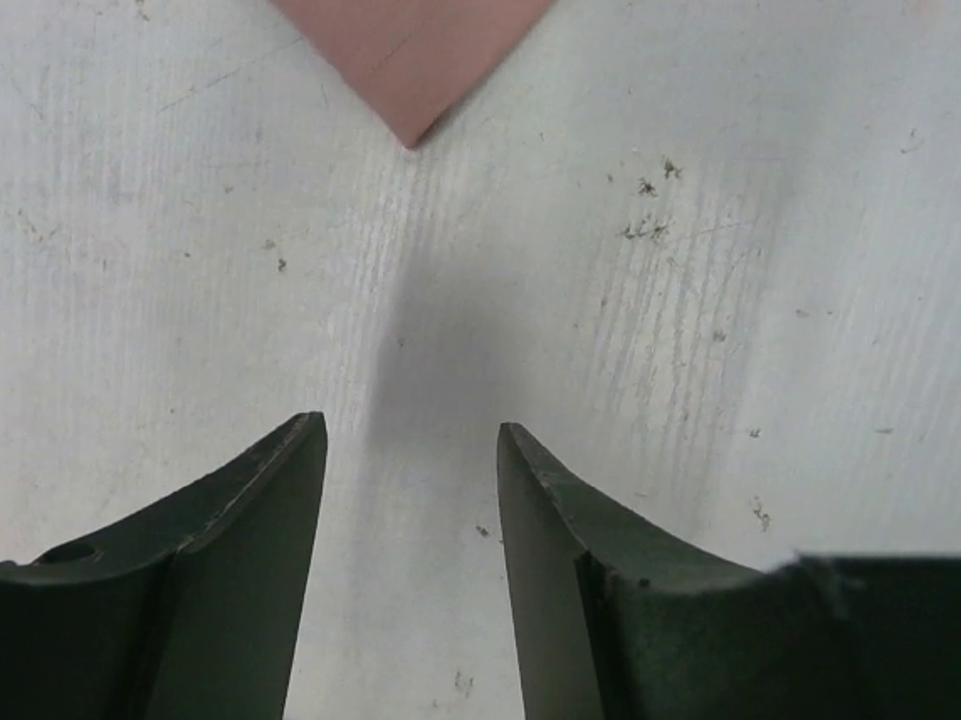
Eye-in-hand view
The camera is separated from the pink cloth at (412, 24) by 171 millimeters.
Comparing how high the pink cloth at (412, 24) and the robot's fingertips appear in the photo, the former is higher.
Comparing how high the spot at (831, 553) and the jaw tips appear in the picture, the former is lower.
